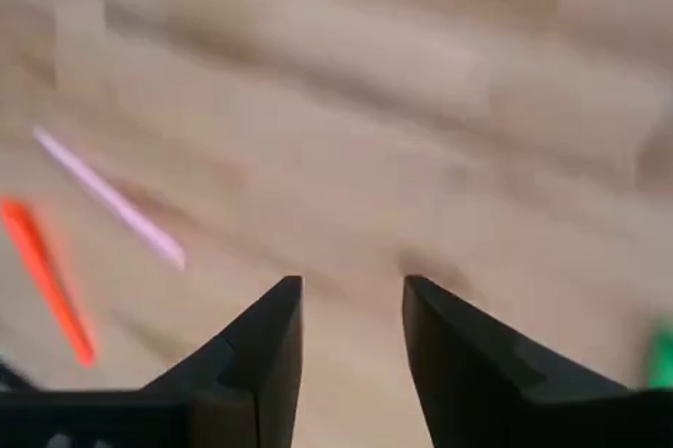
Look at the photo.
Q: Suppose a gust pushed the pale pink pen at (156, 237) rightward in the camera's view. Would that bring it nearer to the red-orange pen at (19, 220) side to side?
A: No.
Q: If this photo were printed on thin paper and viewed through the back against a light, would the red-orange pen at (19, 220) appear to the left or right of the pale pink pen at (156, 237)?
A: Right.
